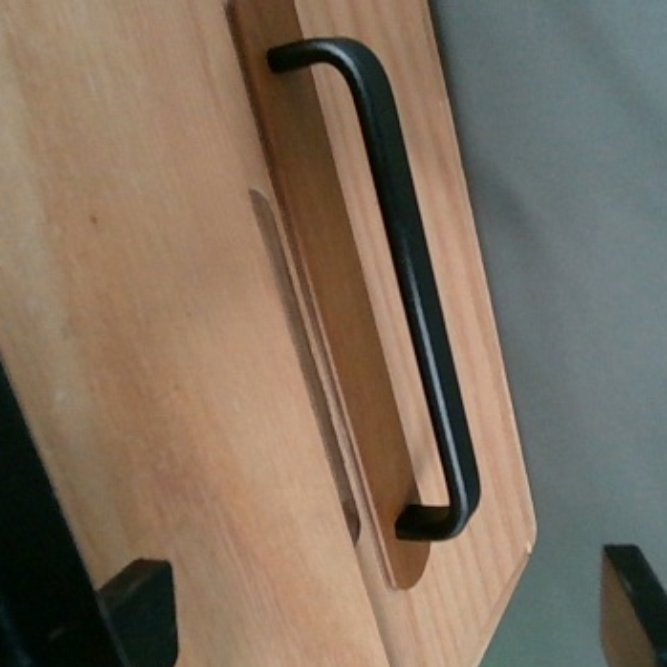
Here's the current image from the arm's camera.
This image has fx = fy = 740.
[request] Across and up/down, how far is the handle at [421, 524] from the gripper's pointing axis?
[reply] right: 0.9 centimeters, then down: 3.3 centimeters
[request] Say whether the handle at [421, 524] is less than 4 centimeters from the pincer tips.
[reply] no
